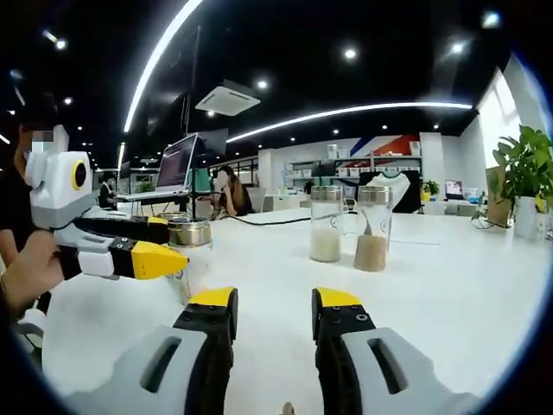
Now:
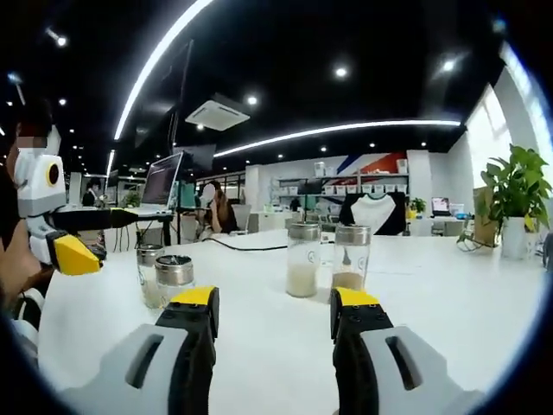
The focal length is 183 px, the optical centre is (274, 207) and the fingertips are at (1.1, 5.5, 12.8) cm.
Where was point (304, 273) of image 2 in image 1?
[328, 238]
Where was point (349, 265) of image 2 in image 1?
[371, 235]
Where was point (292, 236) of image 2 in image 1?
[315, 198]
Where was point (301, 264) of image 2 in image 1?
[324, 230]
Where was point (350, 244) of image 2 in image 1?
[372, 203]
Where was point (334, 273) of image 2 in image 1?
[359, 236]
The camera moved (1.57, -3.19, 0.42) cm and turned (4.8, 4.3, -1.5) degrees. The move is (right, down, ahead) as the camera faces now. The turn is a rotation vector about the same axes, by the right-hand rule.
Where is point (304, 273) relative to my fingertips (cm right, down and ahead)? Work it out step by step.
Match in image 1: (328, 238)
Lens distortion: too large to triangulate
Estimated depth ≈ 27.4 cm
Right of the camera ≈ 4.7 cm
Down from the camera ≈ 10.5 cm
Offset = (right, down, depth) − fingertips = (4.7, 10.5, 27.4) − (1.1, 5.5, 12.8) = (3.6, 5.0, 14.6) cm
Would the fingertips close on that exact spot? no
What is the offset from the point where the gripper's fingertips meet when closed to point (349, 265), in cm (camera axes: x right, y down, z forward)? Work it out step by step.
Match in image 1: (371, 235)
Lens distortion: too large to triangulate
Estimated depth ≈ 22.9 cm
Right of the camera ≈ 10.3 cm
Down from the camera ≈ 8.1 cm
Offset = (right, down, depth) − fingertips = (10.3, 8.1, 22.9) − (1.1, 5.5, 12.8) = (9.2, 2.6, 10.1) cm
Would the fingertips close on that exact spot? no
